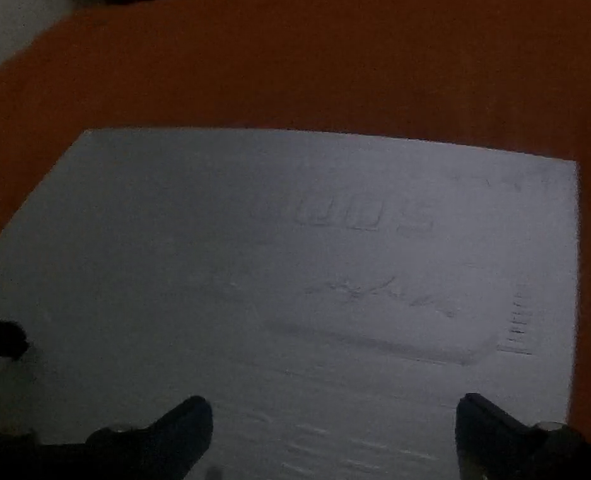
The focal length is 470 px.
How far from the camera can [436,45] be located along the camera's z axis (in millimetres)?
533

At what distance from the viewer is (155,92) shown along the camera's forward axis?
25.12 inches

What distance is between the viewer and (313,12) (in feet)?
2.23

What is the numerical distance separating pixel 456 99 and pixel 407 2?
10.95 inches

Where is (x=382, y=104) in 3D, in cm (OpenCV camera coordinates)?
(8.7, -14.2, 47.3)

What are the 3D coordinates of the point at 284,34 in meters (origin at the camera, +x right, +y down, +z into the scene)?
(-0.022, -0.303, 0.649)

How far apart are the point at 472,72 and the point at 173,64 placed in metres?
0.44

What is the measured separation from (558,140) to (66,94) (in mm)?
771

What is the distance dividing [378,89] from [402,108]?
0.05 meters

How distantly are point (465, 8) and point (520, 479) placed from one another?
0.67 meters

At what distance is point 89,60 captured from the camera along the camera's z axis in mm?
845

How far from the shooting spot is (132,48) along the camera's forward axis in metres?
0.81

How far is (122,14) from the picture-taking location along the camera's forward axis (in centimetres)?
101.6

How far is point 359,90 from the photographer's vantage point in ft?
1.65

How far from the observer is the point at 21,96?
2.792 feet

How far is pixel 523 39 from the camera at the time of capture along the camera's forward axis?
50.6 centimetres

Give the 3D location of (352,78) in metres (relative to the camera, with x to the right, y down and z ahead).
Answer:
(0.062, -0.187, 0.521)
